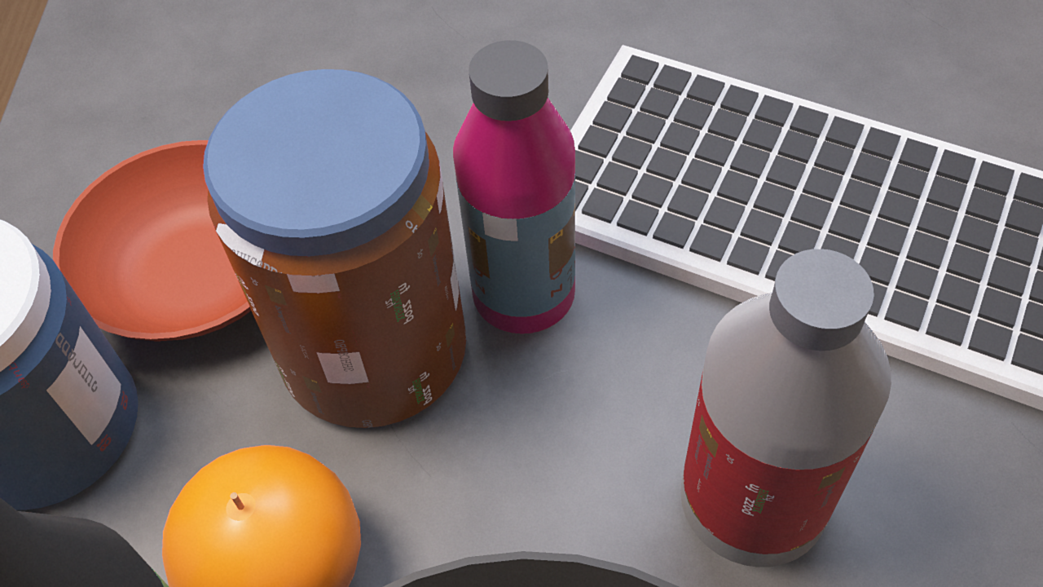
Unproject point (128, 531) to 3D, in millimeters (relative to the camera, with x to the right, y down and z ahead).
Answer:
(-170, 103, 472)

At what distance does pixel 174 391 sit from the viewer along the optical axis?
51.0 centimetres

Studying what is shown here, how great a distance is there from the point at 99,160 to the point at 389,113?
0.857ft

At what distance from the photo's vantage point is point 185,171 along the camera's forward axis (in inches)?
22.06

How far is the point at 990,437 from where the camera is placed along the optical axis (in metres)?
0.48

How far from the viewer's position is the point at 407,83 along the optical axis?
0.62 meters

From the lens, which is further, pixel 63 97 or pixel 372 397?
pixel 63 97

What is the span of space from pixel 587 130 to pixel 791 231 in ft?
0.39

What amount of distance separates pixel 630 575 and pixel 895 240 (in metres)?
0.22

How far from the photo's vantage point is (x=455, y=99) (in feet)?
2.00

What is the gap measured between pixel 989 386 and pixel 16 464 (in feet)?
1.37

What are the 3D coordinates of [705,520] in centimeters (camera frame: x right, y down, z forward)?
(7.5, 9.2, 44.1)

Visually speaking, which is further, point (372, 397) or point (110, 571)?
point (372, 397)

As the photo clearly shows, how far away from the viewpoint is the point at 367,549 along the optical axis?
0.46 m

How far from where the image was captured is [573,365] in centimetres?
50.9

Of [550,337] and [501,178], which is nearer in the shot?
[501,178]

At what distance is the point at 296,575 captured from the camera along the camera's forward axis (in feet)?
1.30
